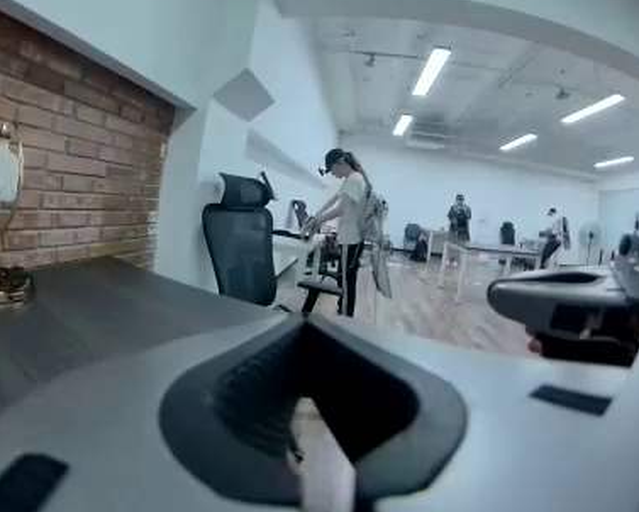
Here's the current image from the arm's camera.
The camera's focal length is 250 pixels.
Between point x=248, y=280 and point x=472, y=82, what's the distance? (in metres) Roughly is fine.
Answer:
I get 4.1 m.
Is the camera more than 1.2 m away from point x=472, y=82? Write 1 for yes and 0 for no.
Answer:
1
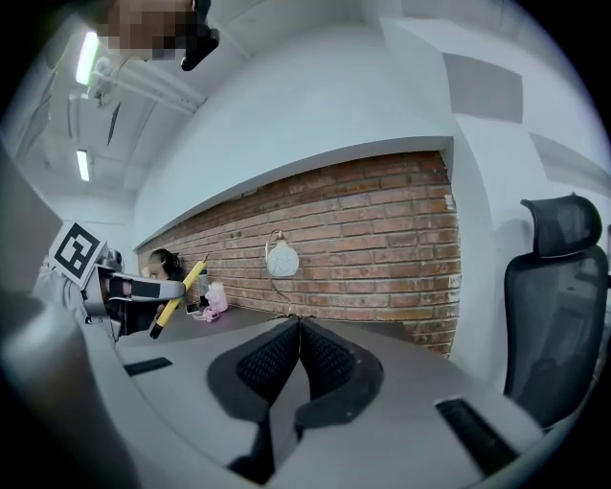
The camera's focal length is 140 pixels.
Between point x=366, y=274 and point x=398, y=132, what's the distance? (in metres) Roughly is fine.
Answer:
I get 0.5 m.
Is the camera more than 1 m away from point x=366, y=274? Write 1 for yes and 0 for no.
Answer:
0
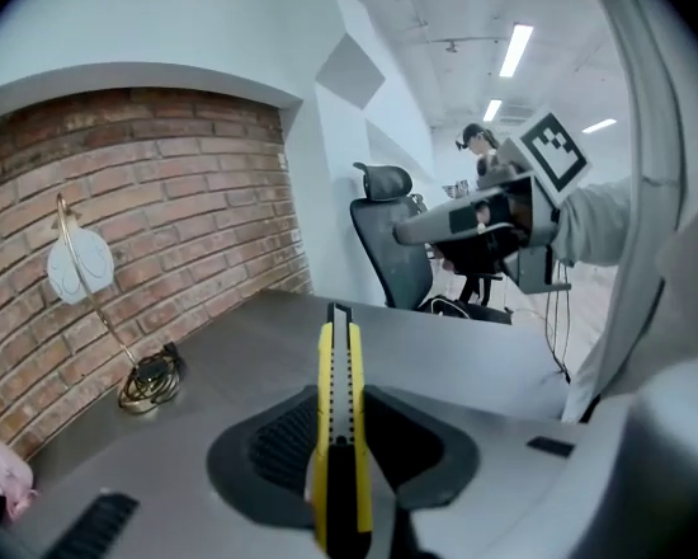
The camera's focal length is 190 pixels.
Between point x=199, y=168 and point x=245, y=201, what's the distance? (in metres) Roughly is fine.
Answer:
I get 0.2 m.
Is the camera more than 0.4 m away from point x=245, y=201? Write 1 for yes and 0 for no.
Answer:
1
